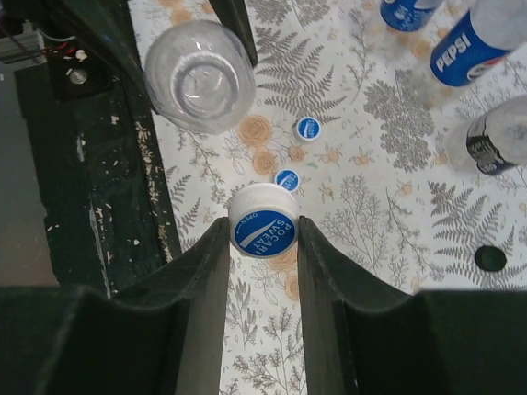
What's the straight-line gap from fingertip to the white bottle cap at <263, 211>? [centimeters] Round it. 1 cm
